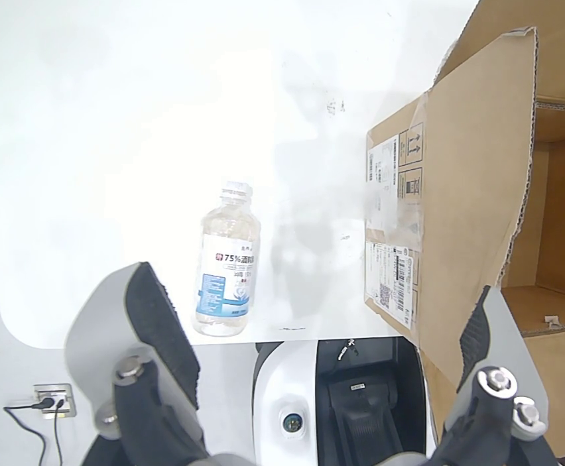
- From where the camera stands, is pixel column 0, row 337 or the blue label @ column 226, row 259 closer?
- The nearer one is the blue label @ column 226, row 259.
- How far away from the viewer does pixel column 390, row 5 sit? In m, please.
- Roughly 0.416 m.
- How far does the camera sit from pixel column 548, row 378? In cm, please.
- 27.2 cm or so.
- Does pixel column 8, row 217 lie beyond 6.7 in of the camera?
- yep
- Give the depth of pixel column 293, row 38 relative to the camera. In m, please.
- About 0.409 m from the camera.
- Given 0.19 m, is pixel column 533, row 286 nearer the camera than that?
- nope
